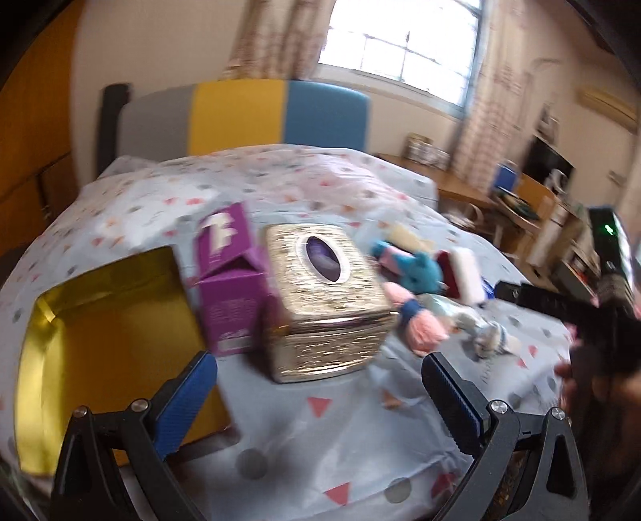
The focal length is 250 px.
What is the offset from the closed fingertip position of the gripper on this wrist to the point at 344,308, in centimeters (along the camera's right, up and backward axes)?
(2.3, 1.0, -8.0)

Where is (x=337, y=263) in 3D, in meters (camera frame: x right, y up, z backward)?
(0.020, 0.018, -0.258)

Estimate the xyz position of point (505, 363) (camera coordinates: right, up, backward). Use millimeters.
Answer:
(303, -135, -297)

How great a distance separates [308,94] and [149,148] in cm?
69.8

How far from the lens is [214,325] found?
8.63 inches

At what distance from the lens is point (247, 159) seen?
794 mm

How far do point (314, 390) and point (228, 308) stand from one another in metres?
0.126

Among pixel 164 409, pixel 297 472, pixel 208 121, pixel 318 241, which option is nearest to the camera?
pixel 164 409

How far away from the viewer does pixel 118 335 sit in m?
0.238

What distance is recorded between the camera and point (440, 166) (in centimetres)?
129.5

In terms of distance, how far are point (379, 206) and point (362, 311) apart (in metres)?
0.416

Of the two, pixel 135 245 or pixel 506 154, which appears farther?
pixel 506 154

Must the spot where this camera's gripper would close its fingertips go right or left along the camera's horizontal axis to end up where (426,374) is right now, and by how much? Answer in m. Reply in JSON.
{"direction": "right", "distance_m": 0.050}

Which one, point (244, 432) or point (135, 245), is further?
point (135, 245)

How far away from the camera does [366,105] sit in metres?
0.881

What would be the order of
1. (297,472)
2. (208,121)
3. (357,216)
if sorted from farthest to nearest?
1. (208,121)
2. (357,216)
3. (297,472)

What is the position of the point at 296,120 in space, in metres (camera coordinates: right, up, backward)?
(-0.088, 0.643, -0.838)

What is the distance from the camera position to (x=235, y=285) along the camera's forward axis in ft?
0.654

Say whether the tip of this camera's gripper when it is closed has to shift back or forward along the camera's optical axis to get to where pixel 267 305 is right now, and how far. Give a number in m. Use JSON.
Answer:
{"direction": "forward", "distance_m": 0.094}

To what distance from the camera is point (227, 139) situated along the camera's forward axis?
0.815 meters

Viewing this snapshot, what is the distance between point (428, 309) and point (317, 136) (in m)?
0.848

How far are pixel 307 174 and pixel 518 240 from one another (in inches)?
72.81

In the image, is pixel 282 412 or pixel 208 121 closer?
pixel 282 412

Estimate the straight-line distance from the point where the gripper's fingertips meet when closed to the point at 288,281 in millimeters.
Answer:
103

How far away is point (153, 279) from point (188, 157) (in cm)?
70.7

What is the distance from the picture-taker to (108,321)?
0.820 feet

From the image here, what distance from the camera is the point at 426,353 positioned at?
0.297m
